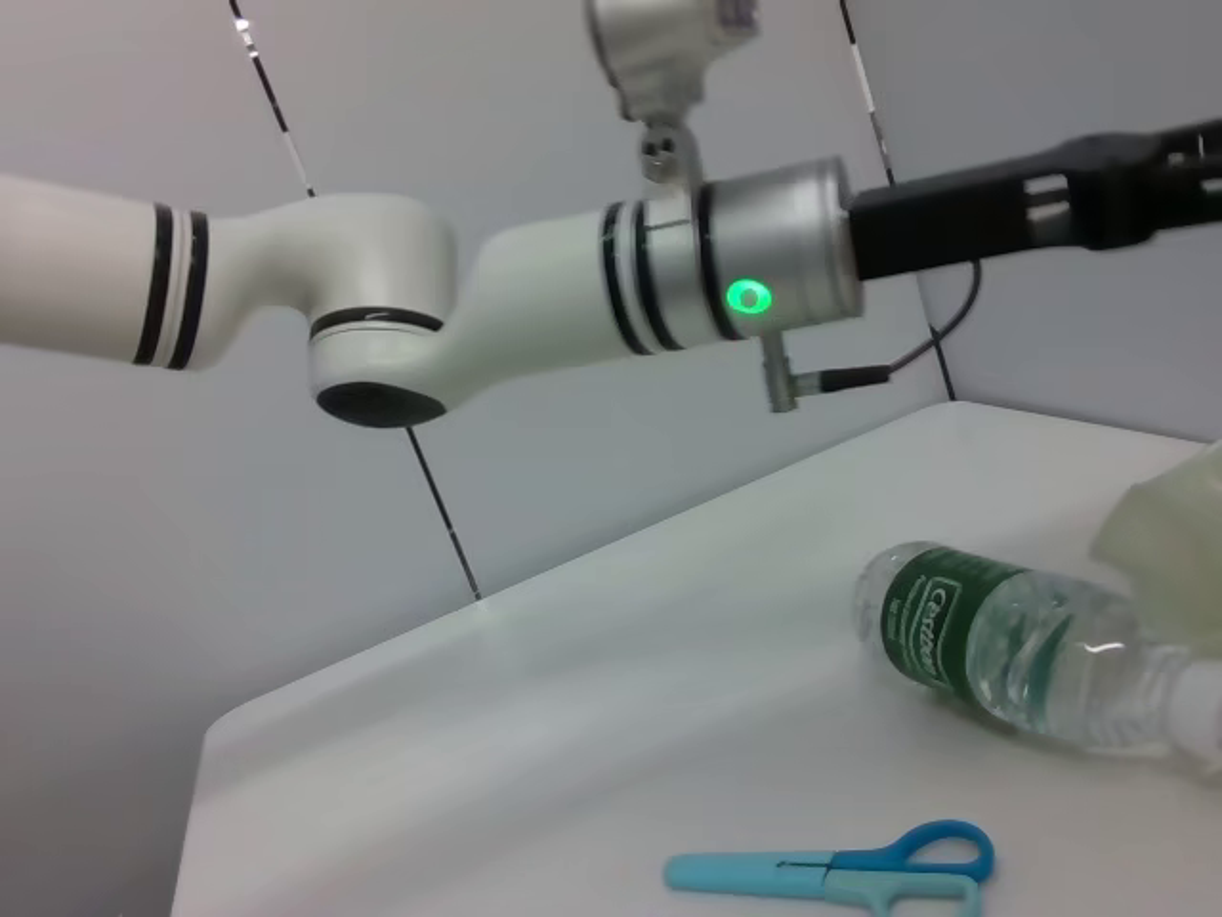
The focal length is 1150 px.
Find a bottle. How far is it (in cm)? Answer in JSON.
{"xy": [1045, 650], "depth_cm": 41.2}
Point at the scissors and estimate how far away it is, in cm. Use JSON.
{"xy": [846, 877], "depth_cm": 40.0}
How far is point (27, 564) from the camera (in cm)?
76.0
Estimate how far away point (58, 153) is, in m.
0.72
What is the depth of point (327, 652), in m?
0.83
